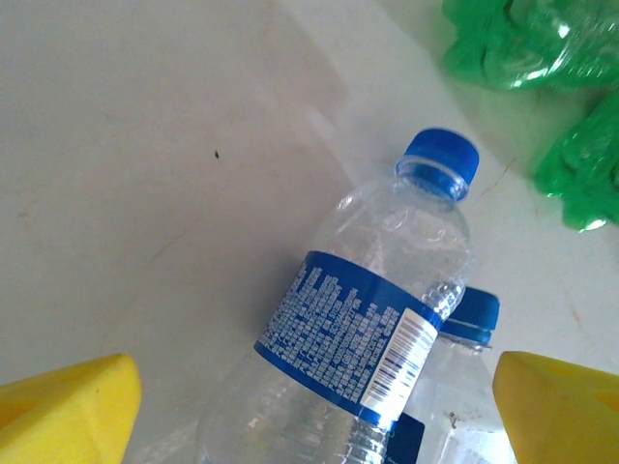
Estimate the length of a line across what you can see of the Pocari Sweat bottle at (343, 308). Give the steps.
Real size ≈ 5.2 cm
Edge pixels: (295, 277), (425, 360)
Apparent size = √((425 - 295)² + (360 - 277)²) = 154 px
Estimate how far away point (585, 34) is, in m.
0.155
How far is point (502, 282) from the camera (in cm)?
21.2
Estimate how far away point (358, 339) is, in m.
0.117
